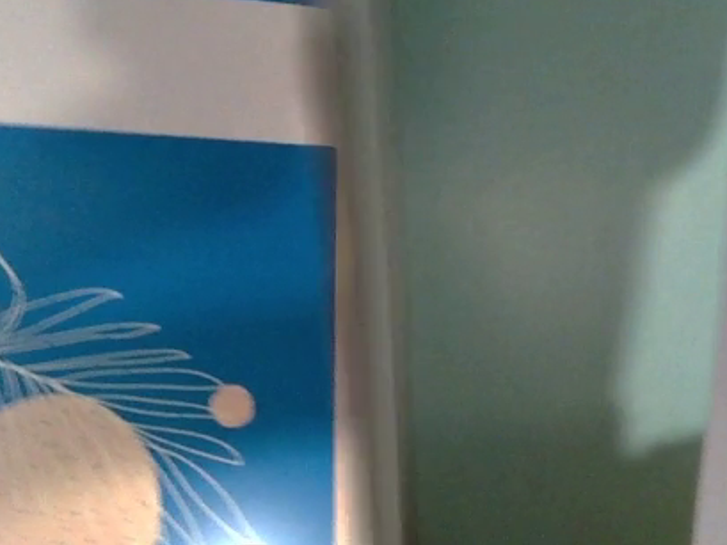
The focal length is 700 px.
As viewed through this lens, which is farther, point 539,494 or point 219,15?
point 219,15

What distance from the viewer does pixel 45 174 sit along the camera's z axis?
1.971 ft

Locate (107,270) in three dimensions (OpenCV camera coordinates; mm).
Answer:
(-208, 0, 600)

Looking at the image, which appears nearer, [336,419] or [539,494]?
[539,494]

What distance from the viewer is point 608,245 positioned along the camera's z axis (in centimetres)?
6.5

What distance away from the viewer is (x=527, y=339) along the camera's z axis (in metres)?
0.067

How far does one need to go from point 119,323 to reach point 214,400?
0.323ft

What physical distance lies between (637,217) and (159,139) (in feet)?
1.945

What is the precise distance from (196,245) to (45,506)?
0.241 metres

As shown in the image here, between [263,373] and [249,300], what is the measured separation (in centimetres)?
6.3

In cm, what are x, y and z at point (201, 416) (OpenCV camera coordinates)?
(-13.4, 12.1, 59.8)

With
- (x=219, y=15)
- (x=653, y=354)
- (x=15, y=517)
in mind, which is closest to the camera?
(x=653, y=354)

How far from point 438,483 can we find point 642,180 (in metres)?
0.036

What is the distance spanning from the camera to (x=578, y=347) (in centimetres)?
6.7

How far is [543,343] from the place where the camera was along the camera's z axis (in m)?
0.067

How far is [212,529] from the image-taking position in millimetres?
590

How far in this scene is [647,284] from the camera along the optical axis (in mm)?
66

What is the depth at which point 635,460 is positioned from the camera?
68mm

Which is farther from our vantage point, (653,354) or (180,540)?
(180,540)

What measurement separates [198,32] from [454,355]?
2.023 ft

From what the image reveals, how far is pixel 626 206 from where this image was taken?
2.55 inches

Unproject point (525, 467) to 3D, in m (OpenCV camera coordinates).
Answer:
(0.016, 0.020, 0.068)

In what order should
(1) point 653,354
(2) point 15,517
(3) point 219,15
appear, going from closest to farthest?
(1) point 653,354 → (2) point 15,517 → (3) point 219,15
